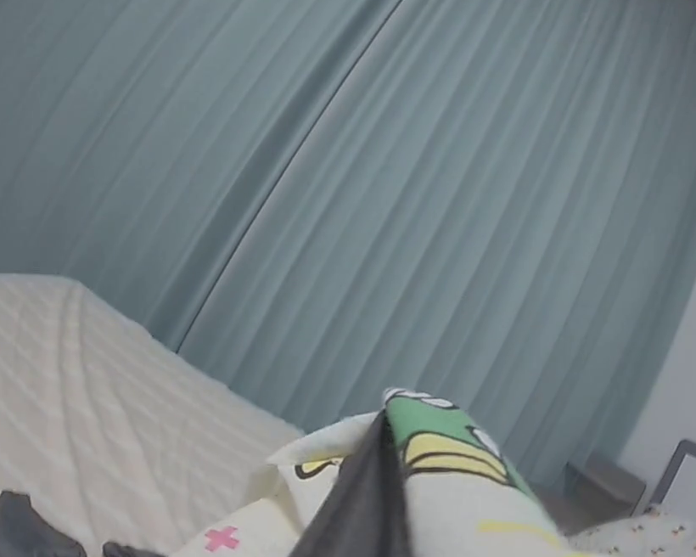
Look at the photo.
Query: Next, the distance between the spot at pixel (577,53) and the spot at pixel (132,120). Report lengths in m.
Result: 1.76
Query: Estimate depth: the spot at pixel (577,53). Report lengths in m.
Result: 1.48
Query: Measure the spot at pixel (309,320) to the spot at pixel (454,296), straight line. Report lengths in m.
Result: 0.50
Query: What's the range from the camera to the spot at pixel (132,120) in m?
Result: 1.46
